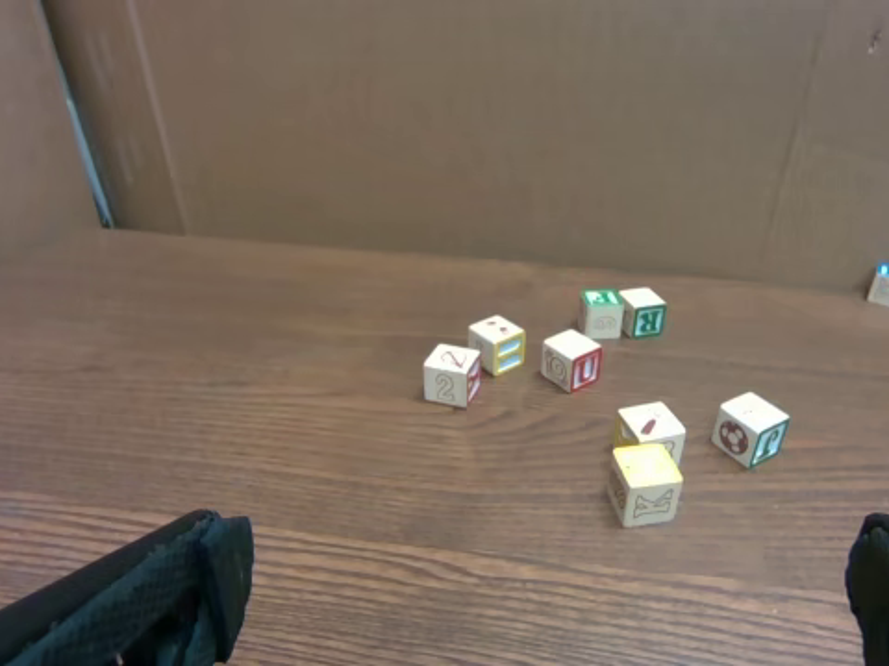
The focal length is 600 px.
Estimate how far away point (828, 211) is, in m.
0.57
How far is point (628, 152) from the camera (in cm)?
57.5
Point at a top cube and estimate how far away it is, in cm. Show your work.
Location: (643, 324)
Opposite edges: (641, 289), (646, 335)
Span in the image = √((646 - 641)² + (335 - 289)²) = 46 px
Actual span ≈ 3.8 cm
Distance = focal length · actual span / span in the image = 600 · 3.8 / 46 = 49.6 cm
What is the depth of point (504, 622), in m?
0.27
